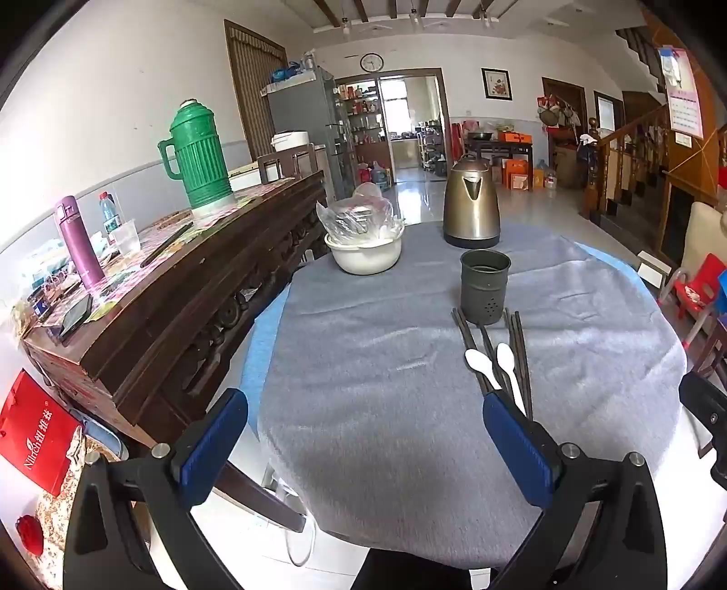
Question: dist the dark wooden chopsticks at (518,358) to point (435,195)?
[a] 244 cm
[b] 342 cm
Answer: b

Question: Is the gap between the camera and point (199,345) smaller than 60 cm?
[a] Yes
[b] No
Answer: a

Question: What distance separates the dark wooden chopsticks at (518,358) from the camera?
[a] 16 cm
[b] 34 cm
Answer: b

Question: the camera and point (478,219) less than 91 cm apart?
[a] Yes
[b] No
Answer: a

